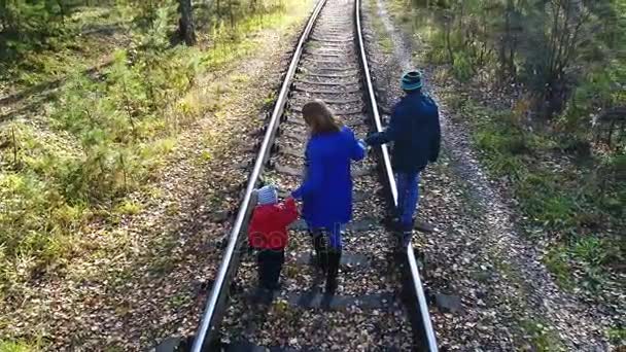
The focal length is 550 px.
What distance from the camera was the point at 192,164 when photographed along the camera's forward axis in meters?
7.67

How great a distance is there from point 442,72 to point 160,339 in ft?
29.0

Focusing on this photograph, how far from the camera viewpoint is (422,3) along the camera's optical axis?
1933 centimetres

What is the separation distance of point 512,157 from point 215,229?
420cm

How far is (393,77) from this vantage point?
36.2 ft

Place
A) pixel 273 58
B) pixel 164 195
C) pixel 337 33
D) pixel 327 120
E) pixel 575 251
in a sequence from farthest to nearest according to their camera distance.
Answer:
pixel 337 33, pixel 273 58, pixel 164 195, pixel 575 251, pixel 327 120

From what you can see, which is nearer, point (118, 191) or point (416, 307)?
point (416, 307)

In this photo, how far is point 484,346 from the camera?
14.0 ft

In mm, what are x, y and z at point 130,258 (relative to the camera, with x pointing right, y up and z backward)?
(-1873, -850, -5656)

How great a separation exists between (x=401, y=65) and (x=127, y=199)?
7.23 meters

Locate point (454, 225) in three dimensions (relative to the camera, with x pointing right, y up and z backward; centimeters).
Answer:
(152, -54, -593)

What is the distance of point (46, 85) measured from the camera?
1034 centimetres

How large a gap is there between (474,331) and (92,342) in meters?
3.10

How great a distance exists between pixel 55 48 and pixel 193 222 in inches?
310

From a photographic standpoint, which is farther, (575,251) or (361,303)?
(575,251)

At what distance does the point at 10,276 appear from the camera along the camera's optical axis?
210 inches

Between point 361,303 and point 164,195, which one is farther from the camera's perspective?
point 164,195

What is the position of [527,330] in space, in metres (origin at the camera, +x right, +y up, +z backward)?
(1.75, -1.27, -4.51)

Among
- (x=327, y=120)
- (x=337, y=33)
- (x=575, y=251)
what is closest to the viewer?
(x=327, y=120)

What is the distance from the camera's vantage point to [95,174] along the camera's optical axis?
22.8 feet

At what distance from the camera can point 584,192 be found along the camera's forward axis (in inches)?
261

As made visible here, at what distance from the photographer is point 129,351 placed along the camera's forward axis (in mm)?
4348

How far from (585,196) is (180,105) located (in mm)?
6590
